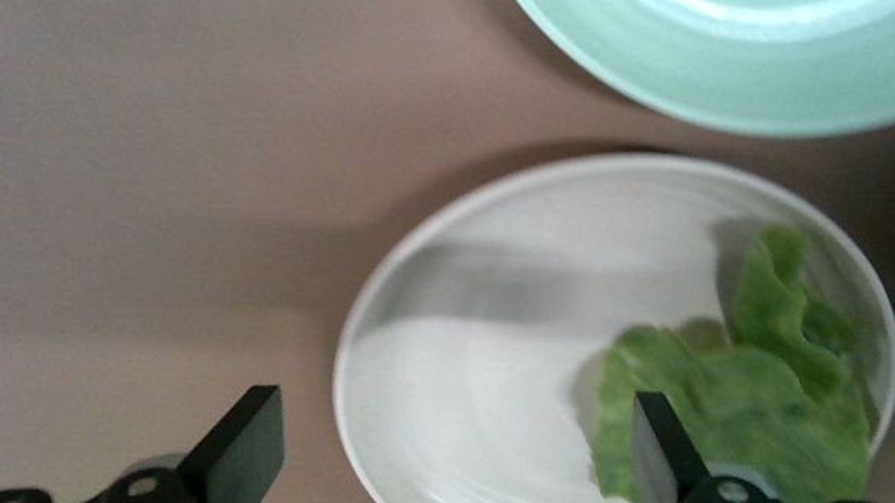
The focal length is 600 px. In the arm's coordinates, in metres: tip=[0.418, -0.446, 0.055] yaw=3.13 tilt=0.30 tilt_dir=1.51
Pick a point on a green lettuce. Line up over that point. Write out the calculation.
Green lettuce: at (768, 390)
Going straight down, the gripper lands at: (468, 308)
Offset right in the picture ≈ 0.103 m
Offset up in the picture ≈ -0.022 m
Picture right, in the arm's axes = (cos(yaw), sin(yaw)) = (cos(3.13), sin(3.13)) = (-1.000, 0.012)
Picture up, in the arm's axes = (-sin(yaw), cos(yaw)) = (-0.012, -1.000)
Move = offset right * picture right + offset up * picture up = 0.103 * (-1.000, 0.012) + (-0.022) * (-0.012, -1.000) = (-0.103, 0.023) m
Target = tip + move = (0.418, -0.446) + (-0.103, 0.023) = (0.315, -0.423) m
Distance to move = sqrt((-0.103)^2 + 0.023^2) = 0.106 m
Lined up before moving (within 0.02 m)? 0.106 >= 0.02, so no
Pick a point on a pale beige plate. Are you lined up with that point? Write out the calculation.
Pale beige plate: at (492, 358)
Going straight down, the gripper lands at: (468, 308)
Offset right in the picture ≈ 0.007 m
Offset up in the picture ≈ -0.023 m
Picture right, in the arm's axes = (cos(yaw), sin(yaw)) = (cos(3.13), sin(3.13)) = (-1.000, 0.012)
Picture up, in the arm's axes = (-sin(yaw), cos(yaw)) = (-0.012, -1.000)
Move = offset right * picture right + offset up * picture up = 0.007 * (-1.000, 0.012) + (-0.023) * (-0.012, -1.000) = (-0.007, 0.023) m
Target = tip + move = (0.418, -0.446) + (-0.007, 0.023) = (0.411, -0.423) m
Distance to move = sqrt((-0.007)^2 + 0.023^2) = 0.024 m
Lined up (within 0.02 m)? 0.024 >= 0.02, so no
